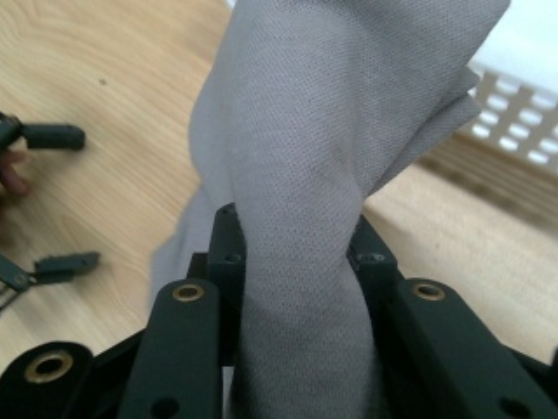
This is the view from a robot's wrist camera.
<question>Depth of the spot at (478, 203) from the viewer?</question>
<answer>Around 8.1 in</answer>
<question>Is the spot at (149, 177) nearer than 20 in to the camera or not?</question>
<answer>Yes</answer>
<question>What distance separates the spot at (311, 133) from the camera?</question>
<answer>Around 2.9 in</answer>
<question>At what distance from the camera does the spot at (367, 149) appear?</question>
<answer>Around 3.5 in</answer>
